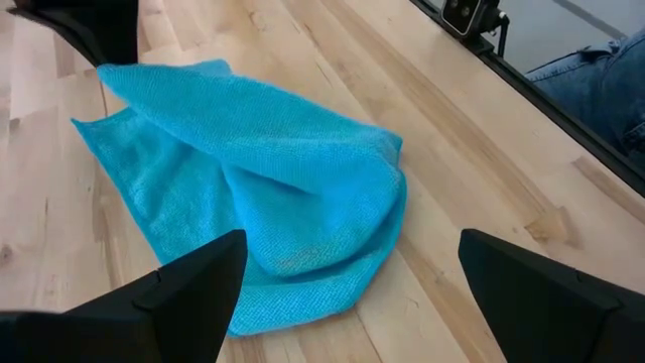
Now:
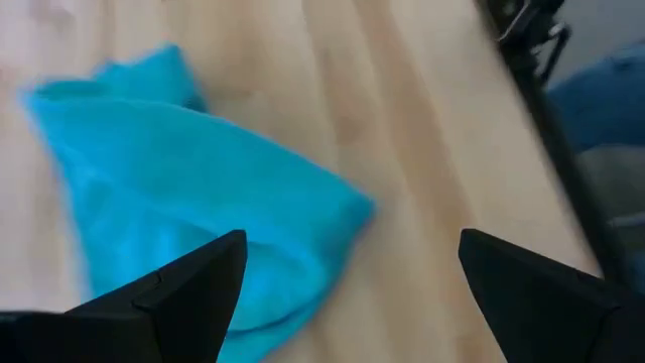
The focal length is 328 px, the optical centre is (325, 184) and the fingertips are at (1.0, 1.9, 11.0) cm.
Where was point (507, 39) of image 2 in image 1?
[467, 35]
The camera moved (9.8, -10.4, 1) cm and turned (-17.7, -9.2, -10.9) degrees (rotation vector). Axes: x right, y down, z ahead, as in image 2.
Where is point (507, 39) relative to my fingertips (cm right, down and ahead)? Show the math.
Same point in image 1: (467, 35)
Lens distortion: small
With the camera's turn undone = (467, 35) rotated by (17.7, 9.2, 10.9) degrees = (625, -90)
Parallax in y = -90 - 39 = -129 px
Pixels from centre = -90 - 184 = -274 px
Depth = (focal length × move down - pixels from centre × move ahead) / parallax = (328 × (-10.4) - (-274) × 1) / (-129) = (-3411.2 - (-274)) / (-129) = -3137.2 / (-129) = 24.3 cm
Right of the camera ≈ 13.7 cm
Down from the camera ≈ -10.9 cm
From the fingertips = (right, down, depth) - fingertips = (13.7, -10.9, 24.3) - (1.0, 1.9, 11.0) = (12.7, -12.8, 13.3) cm
If I closed now, would that point be between the fingertips? no
